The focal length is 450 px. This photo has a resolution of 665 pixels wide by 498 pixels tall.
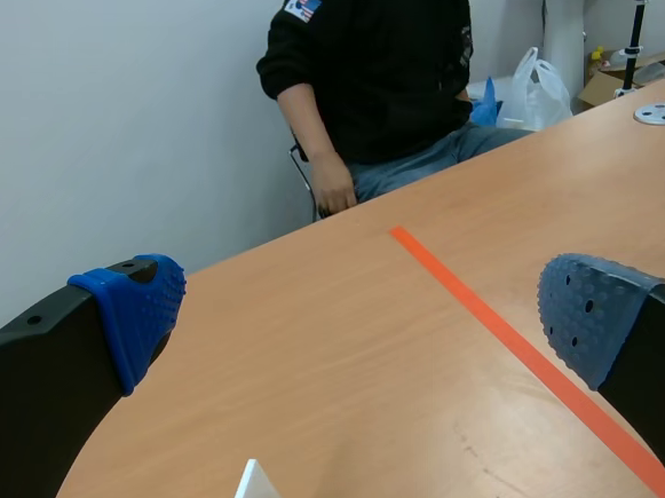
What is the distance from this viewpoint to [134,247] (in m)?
0.953

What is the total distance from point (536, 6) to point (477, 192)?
217.9 centimetres

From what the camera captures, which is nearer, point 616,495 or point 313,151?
point 616,495

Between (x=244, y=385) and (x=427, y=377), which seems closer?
(x=427, y=377)

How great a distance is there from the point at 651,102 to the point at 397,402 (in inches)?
26.54

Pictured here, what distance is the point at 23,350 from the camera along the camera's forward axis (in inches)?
2.74

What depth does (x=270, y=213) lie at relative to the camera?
1157mm

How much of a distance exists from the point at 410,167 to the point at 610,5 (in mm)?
2022

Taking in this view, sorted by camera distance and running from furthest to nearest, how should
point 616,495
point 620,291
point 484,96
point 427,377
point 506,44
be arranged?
point 506,44 > point 484,96 > point 427,377 > point 616,495 > point 620,291

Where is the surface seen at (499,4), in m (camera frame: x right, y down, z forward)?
(0.884, -1.298, 2.381)

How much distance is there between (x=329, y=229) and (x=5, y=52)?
0.600 m

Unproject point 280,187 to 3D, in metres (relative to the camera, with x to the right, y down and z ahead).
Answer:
(-0.132, -0.158, 1.150)

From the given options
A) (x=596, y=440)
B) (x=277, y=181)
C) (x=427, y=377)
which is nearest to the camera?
(x=596, y=440)

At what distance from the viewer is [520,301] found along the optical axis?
1.493 ft

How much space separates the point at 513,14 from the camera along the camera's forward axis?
2380 mm

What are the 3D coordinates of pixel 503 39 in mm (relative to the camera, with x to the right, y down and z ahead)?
(936, -1152, 2473)

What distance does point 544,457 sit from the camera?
1.081ft

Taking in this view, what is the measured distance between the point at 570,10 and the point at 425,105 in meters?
1.595

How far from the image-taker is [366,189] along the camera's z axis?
0.994m

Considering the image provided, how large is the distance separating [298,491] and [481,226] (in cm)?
37.5

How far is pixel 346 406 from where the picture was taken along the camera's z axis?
1.325ft

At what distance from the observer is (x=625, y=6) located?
2217 millimetres

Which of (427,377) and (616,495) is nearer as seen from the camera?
(616,495)
